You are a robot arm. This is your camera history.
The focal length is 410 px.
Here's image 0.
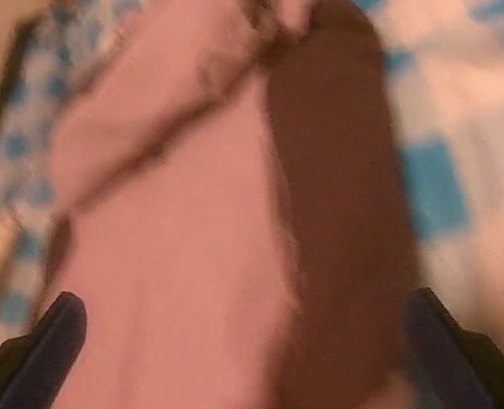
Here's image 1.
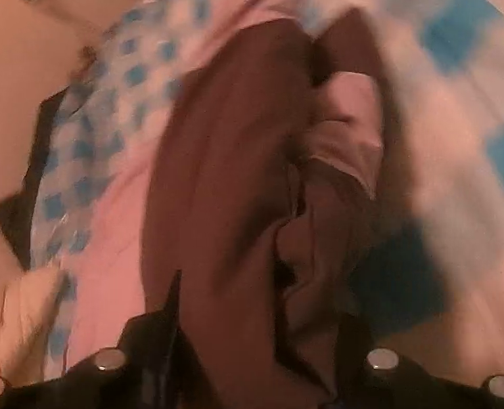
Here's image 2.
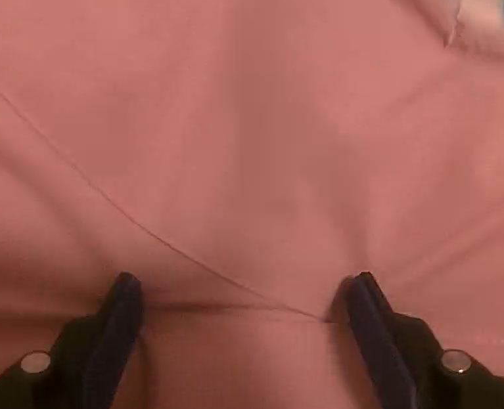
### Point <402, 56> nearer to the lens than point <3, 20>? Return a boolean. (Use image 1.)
true

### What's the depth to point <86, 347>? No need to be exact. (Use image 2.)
approximately 8cm

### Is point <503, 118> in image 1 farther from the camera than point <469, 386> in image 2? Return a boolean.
true

